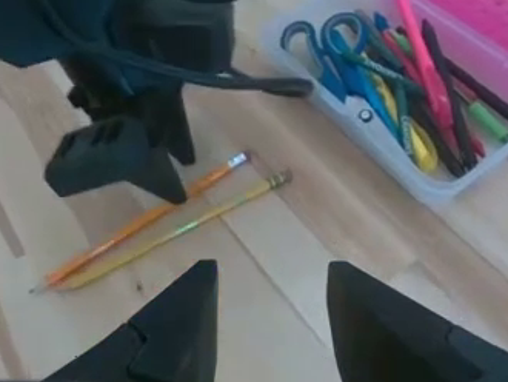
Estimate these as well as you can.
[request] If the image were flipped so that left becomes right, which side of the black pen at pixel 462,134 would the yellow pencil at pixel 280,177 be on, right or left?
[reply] right
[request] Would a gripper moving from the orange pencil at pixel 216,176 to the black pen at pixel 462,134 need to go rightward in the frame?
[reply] yes
